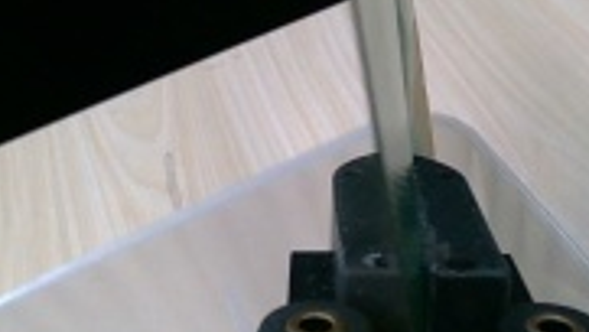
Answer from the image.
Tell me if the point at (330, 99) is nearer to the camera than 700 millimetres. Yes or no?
yes
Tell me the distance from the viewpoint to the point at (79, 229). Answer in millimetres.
363 millimetres
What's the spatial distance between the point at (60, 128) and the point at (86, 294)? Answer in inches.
8.3 inches
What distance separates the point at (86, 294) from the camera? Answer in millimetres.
229 millimetres
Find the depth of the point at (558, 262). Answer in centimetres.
20.5 centimetres
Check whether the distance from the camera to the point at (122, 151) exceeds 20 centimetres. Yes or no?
yes
